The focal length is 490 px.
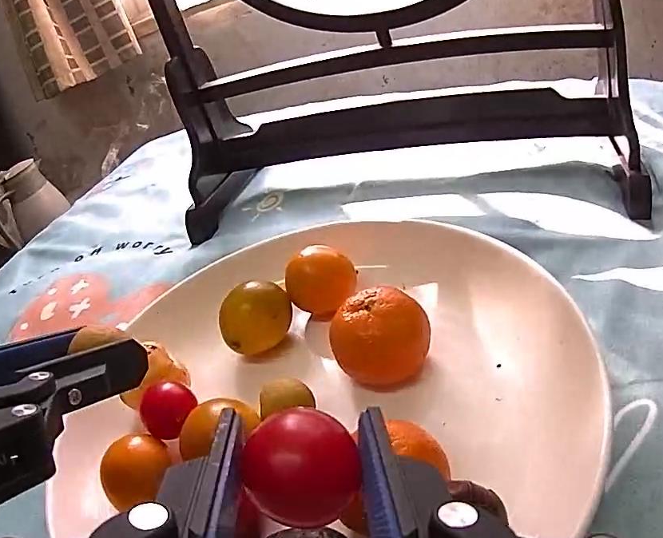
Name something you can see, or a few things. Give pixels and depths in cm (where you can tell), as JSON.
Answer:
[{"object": "red fruit", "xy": [299, 466], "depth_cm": 10.9}, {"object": "orange mandarin", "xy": [416, 447]}, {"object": "white jug", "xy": [16, 198], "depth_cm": 85.6}]

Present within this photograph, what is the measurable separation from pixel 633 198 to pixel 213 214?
1.080 ft

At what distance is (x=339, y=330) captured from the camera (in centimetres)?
22.0

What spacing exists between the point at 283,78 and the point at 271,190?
0.100 meters

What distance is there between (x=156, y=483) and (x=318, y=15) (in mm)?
334

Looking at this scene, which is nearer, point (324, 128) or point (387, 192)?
point (387, 192)

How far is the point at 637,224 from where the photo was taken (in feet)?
0.917

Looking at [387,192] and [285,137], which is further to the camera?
[285,137]

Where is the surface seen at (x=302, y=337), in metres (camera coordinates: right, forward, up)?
(-0.016, 0.267, -0.037)

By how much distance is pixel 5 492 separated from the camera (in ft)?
0.273

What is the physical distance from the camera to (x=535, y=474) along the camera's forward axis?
16.3 cm

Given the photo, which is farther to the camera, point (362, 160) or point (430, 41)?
point (362, 160)

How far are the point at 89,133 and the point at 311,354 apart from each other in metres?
1.279

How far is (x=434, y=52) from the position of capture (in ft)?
1.069

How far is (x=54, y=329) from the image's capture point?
0.331 m

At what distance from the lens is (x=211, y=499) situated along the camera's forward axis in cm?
8.2

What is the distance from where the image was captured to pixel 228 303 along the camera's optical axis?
255 mm

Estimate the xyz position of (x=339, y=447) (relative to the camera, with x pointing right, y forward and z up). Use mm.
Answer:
(2, 114, -43)
